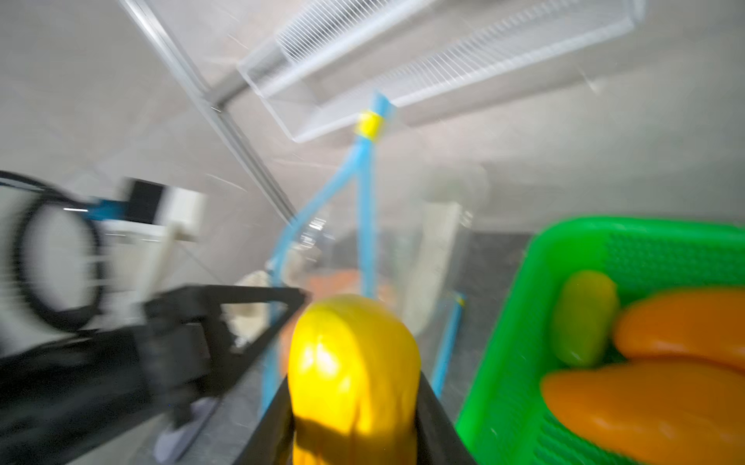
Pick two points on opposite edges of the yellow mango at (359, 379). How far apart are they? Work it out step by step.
Real size ≈ 3.6 cm
Edges: (288, 379), (419, 379)
Apparent size = 419 - 288 = 131 px
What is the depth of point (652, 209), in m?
0.368
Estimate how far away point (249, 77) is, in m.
0.402
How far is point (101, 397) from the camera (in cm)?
13.1
